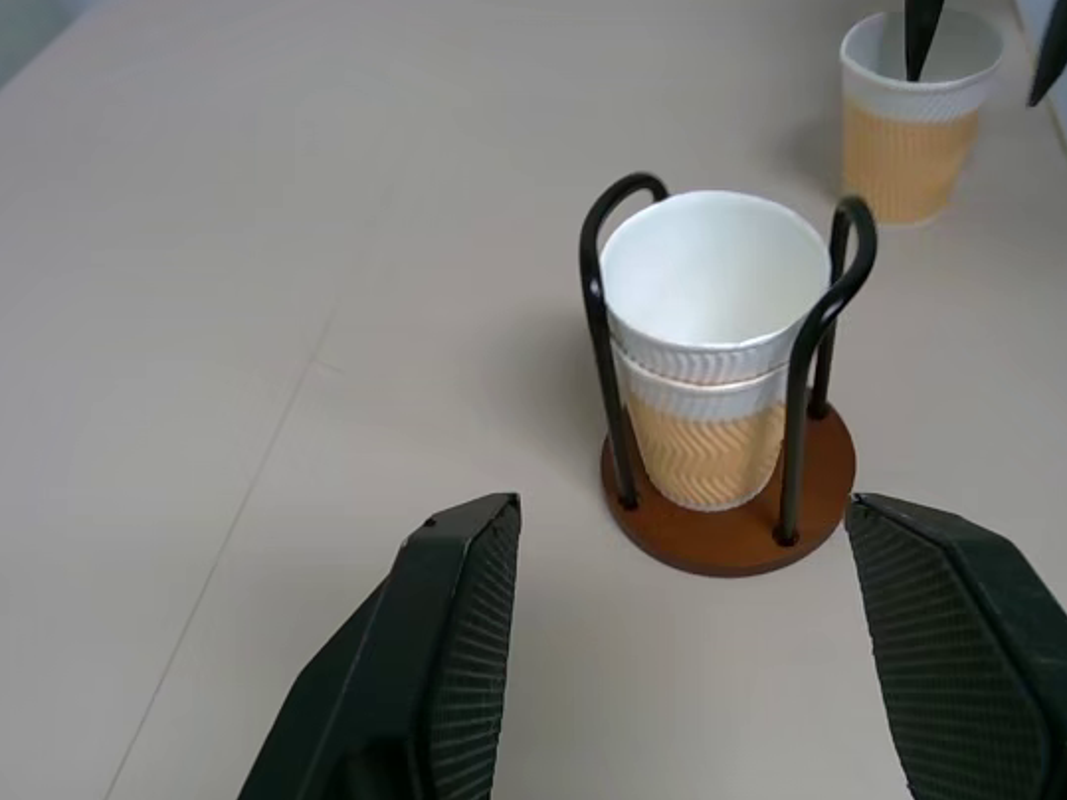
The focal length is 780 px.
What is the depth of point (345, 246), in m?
0.49
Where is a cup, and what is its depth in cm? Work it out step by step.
Pixel: (907, 129)
Opposite edges: (844, 119), (976, 115)
Size in the image = √((976 - 844)² + (119 - 115)²) = 132 px
Physical size ≈ 6.1 cm
Depth = focal length × physical size / size in the image = 780 × 6.1 / 132 = 36.0 cm
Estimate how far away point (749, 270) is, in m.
0.27
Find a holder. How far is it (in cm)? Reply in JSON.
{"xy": [792, 515], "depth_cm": 29.2}
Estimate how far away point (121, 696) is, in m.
0.33
